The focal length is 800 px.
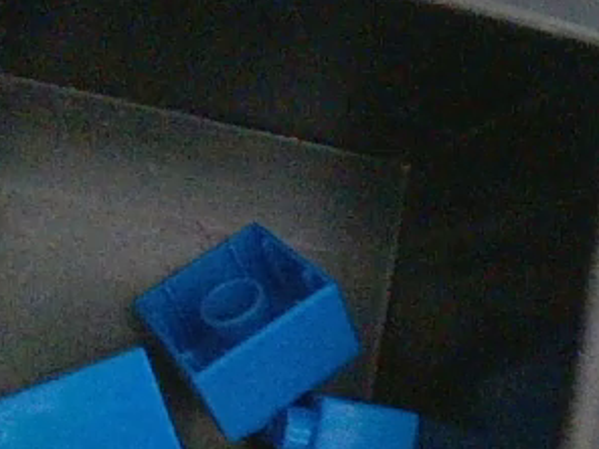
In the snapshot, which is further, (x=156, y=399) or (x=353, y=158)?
(x=353, y=158)

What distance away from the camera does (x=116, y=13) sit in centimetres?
13.3

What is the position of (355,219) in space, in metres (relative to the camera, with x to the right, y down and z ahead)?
(0.013, -0.001, 0.186)

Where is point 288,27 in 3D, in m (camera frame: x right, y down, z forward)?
(-0.002, -0.031, 0.129)

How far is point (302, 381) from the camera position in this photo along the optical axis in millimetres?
149

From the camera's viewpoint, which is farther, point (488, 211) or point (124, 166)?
point (124, 166)

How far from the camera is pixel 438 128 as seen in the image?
0.162 m

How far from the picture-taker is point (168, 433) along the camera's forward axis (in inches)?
5.41

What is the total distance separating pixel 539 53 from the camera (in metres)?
0.125

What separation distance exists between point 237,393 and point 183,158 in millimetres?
59

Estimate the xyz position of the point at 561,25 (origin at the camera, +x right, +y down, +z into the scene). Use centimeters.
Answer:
(3.7, -2.8, 11.9)

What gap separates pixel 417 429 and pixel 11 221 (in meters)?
0.096

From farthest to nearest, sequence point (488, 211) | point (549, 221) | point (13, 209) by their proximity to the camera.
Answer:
point (13, 209), point (488, 211), point (549, 221)

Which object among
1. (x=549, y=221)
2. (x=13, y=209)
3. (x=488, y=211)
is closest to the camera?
(x=549, y=221)

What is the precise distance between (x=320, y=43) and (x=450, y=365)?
6.3 centimetres

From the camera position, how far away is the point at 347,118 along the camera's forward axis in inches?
6.50

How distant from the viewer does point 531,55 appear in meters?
0.126

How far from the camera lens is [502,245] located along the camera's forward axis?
14.1cm

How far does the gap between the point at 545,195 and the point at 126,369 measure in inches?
3.01

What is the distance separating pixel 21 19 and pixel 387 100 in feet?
0.224

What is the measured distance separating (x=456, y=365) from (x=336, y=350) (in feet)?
0.073

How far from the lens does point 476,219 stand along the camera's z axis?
15.2 centimetres

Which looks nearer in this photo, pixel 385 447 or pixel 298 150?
pixel 385 447
